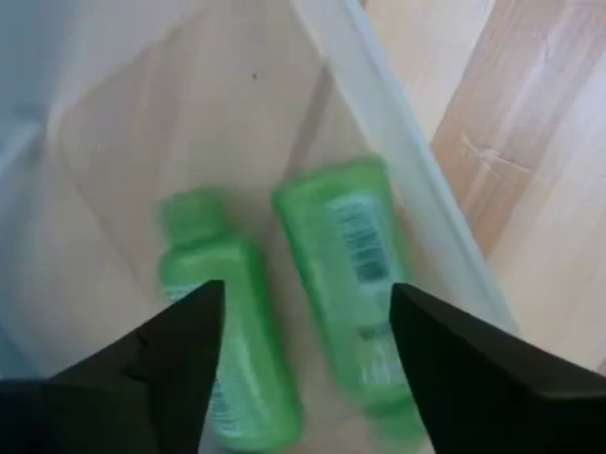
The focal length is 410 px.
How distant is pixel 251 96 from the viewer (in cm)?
14.8

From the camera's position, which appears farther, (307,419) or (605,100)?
(307,419)

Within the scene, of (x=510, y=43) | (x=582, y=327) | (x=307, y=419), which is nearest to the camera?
(x=510, y=43)

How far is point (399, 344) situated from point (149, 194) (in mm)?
113

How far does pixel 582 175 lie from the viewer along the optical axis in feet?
0.470

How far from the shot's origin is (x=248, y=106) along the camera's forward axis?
149 millimetres

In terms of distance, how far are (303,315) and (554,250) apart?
9.4 cm

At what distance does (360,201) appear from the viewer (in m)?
0.133

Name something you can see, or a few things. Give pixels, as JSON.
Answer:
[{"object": "clear bin", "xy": [54, 164]}]

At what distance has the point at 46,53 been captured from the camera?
0.146m

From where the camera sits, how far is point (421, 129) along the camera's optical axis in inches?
5.68

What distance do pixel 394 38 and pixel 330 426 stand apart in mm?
157

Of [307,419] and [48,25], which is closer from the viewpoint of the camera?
[48,25]

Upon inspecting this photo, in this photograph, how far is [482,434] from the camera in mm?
70

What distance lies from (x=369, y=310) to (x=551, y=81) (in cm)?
9.4

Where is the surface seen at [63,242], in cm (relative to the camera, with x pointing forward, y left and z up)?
(17.0, 10.5, -0.7)

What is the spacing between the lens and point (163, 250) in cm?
16.6

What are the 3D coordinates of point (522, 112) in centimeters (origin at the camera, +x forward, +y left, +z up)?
(14.0, -7.2, 3.8)
